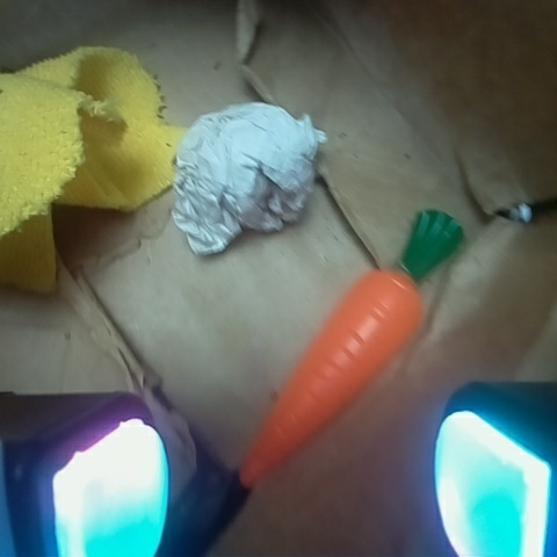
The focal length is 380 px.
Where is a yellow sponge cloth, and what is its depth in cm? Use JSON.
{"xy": [28, 164], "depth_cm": 10.4}
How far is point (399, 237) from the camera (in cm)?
17.1
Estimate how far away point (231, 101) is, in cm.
17.2
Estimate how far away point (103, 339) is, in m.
0.146
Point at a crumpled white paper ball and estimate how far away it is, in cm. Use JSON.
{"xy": [247, 173], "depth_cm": 12.3}
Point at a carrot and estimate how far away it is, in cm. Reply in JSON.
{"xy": [346, 355], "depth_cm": 15.0}
